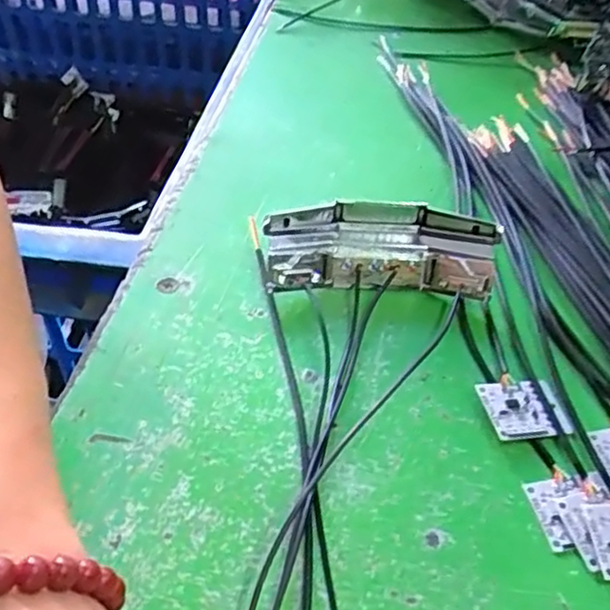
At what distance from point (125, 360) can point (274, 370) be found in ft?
0.19

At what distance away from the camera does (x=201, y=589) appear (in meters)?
0.21

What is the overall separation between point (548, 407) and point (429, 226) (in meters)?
0.09

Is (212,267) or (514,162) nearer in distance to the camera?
(212,267)

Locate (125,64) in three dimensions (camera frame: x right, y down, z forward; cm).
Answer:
(-25.9, -34.7, 100.5)

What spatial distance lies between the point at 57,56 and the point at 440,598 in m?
0.99

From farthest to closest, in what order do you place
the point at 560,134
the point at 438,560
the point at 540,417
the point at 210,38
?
the point at 210,38, the point at 560,134, the point at 540,417, the point at 438,560

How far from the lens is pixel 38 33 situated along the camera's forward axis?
98.4 cm

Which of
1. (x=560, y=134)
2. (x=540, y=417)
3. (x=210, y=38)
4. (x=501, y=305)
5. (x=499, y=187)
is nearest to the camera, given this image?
(x=540, y=417)

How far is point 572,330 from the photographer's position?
295 millimetres

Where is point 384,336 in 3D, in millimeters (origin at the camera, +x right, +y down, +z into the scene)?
(33, 13, 287)

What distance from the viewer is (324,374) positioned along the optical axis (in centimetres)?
27.4

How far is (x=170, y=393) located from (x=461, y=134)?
224 mm

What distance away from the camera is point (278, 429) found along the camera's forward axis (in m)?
0.26

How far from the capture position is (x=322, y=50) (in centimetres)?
47.4

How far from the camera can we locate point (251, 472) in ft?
0.79

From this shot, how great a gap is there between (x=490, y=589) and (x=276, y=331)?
12.7cm

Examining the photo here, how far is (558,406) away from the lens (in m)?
0.27

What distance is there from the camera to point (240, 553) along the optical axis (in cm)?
22.2

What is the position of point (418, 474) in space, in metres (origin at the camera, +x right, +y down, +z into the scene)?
(0.040, 0.060, 0.243)

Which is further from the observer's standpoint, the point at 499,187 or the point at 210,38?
the point at 210,38

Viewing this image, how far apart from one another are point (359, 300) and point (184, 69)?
31.68 inches

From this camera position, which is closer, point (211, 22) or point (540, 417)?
point (540, 417)
